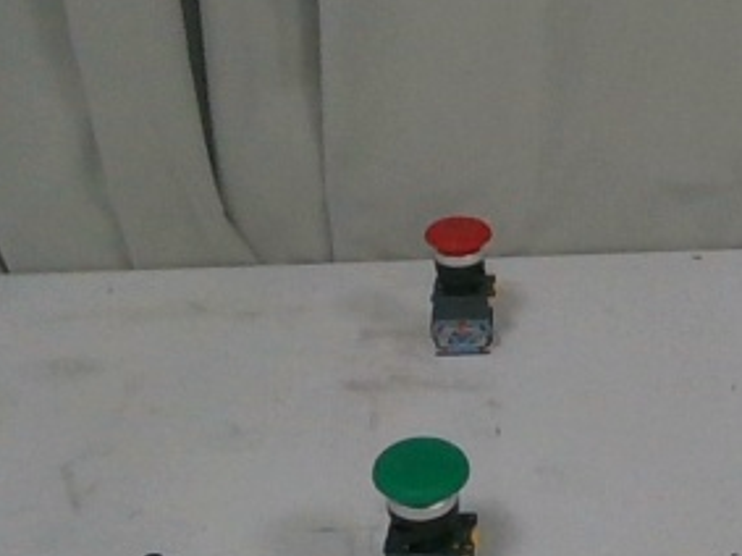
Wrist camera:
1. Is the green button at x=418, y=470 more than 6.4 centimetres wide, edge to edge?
No
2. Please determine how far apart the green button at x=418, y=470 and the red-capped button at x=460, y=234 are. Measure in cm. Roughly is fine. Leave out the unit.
20
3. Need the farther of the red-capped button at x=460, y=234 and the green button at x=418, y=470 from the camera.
red-capped button
